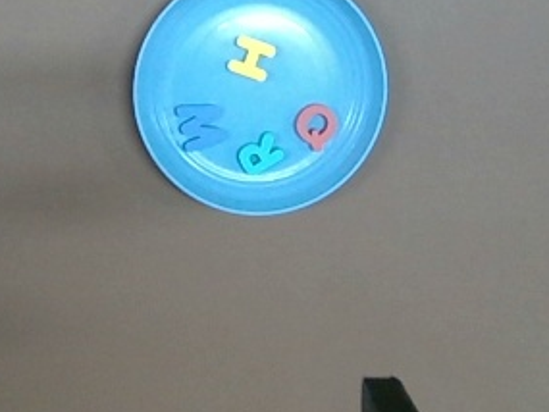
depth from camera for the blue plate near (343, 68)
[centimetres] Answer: Somewhere near 59.5 centimetres.
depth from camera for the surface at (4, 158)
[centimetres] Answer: Somewhere near 58.7 centimetres.
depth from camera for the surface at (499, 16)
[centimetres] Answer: Somewhere near 60.3 centimetres.
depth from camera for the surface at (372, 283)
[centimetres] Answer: Somewhere near 65.9 centimetres.
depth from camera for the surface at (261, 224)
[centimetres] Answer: Somewhere near 63.1 centimetres.
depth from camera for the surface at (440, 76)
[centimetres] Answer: Somewhere near 61.2 centimetres.
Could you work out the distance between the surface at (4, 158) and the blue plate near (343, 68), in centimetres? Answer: Looks like 28.3 centimetres.
